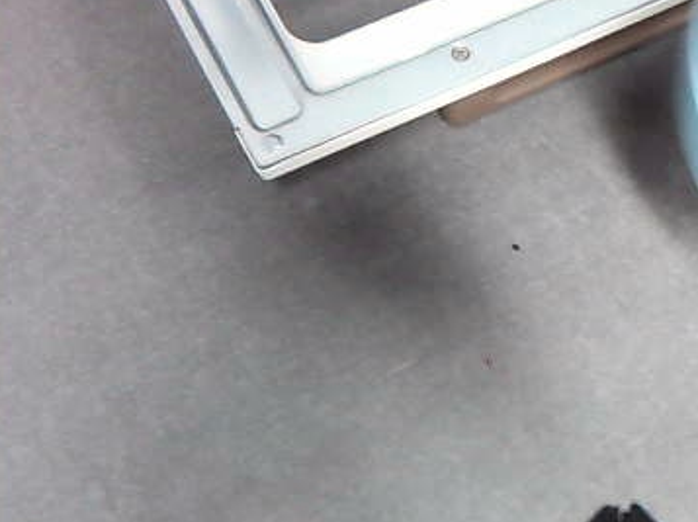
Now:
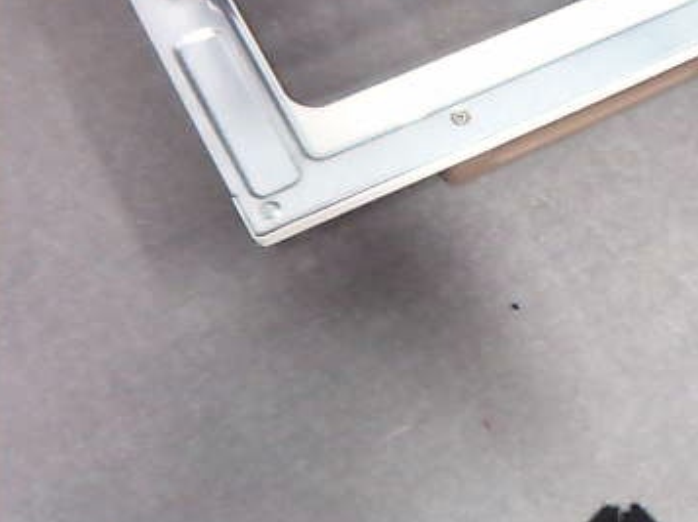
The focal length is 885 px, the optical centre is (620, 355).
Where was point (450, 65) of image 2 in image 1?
[451, 2]
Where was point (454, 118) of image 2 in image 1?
[455, 54]
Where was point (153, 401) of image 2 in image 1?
[158, 335]
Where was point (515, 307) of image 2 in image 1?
[515, 248]
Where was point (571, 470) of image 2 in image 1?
[571, 407]
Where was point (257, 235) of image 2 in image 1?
[259, 168]
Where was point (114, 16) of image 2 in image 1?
out of view
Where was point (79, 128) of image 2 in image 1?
[81, 65]
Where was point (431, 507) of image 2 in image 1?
[432, 441]
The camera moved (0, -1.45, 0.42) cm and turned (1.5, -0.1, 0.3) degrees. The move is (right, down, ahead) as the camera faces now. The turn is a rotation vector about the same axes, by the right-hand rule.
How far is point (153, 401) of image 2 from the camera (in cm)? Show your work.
Same point in image 1: (158, 335)
Lens distortion: small
With the camera's turn undone = (158, 335) rotated by (-1.5, 0.1, -0.3) degrees = (160, 361)
Shift in y = 361 − 401 = -40 px
Pixels from centre = 361 − 355 = 6 px
Depth = (focal length × move down − pixels from centre × move ahead) / shift = (885 × (-1.45) − 6 × 0.42) / (-40) = (-1283.25 − 2.52) / (-40) = -1285.77 / (-40) = 32.1 cm
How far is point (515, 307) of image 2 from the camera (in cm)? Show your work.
Same point in image 1: (515, 248)
Lens distortion: small
With the camera's turn undone = (515, 248) rotated by (-1.5, 0.1, -0.3) degrees = (516, 272)
Shift in y = 272 − 307 = -35 px
Pixels from centre = 272 − 355 = -83 px
Depth = (focal length × move down − pixels from centre × move ahead) / shift = (885 × (-1.45) − (-83) × 0.42) / (-35) = (-1283.25 − (-34.86)) / (-35) = -1248.39 / (-35) = 35.7 cm
